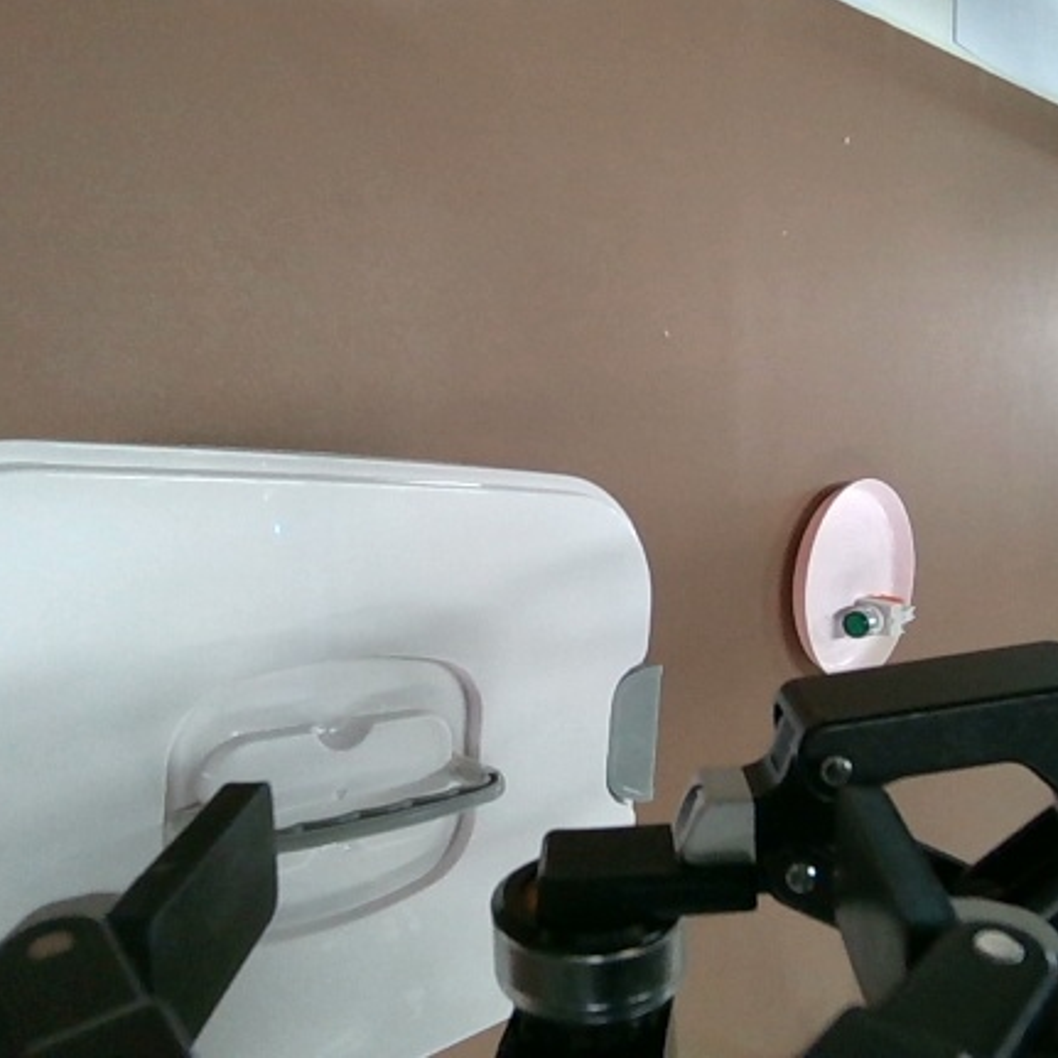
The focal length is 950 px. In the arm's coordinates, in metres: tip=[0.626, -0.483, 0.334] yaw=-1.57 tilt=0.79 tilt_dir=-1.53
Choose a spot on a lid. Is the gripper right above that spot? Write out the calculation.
Lid: pixel (116, 644)
Going straight down, the gripper lands at: (159, 660)
Offset right in the picture ≈ -0.012 m
Offset up in the picture ≈ 0.007 m
Picture right, in the arm's axes = (cos(yaw), sin(yaw)) = (cos(-1.57), sin(-1.57)) = (0.001, -1.000)
Picture up, in the arm's axes = (-sin(yaw), cos(yaw)) = (1.000, 0.001)
Move = offset right × picture right + offset up × picture up = -0.012 × (0.001, -1.000) + 0.007 × (1.000, 0.001) = (0.007, 0.012) m
Goal = tip + move = (0.626, -0.483) + (0.007, 0.012) = (0.633, -0.471) m
Distance to move = √(0.007² + 0.012²) = 0.014 m
Lined up (within 0.02 m)? 0.014 < 0.02, so yes
